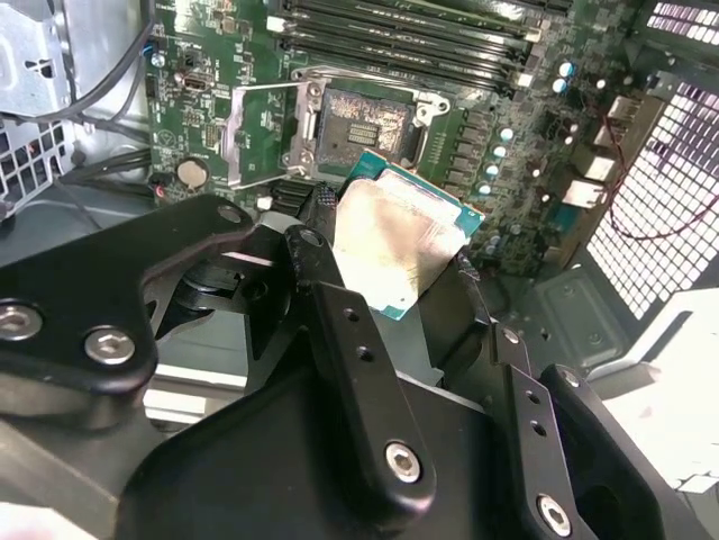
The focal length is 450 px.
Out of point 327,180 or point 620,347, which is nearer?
point 620,347

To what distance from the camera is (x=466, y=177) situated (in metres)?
0.315

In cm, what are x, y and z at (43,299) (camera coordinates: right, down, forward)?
(-4.5, 0.5, 6.4)

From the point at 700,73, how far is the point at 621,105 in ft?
0.147

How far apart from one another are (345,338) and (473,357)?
0.048m

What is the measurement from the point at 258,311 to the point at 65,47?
284mm

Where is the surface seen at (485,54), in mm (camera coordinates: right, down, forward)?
(77, -128, 267)

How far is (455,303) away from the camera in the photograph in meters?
0.132

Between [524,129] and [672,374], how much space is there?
6.68 inches

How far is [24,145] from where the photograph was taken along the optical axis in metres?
0.272

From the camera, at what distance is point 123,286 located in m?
0.072

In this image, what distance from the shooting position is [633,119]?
0.895 ft

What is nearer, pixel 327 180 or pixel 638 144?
pixel 638 144

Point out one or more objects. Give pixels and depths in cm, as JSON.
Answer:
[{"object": "round battery", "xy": [192, 171], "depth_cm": 31.2}, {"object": "cover", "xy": [260, 134], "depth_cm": 30.2}, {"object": "cpu", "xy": [393, 242], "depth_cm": 14.1}]

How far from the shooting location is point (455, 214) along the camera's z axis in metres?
0.143

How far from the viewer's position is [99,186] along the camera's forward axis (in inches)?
13.35

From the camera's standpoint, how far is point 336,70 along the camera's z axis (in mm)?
275

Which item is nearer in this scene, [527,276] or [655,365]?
[655,365]
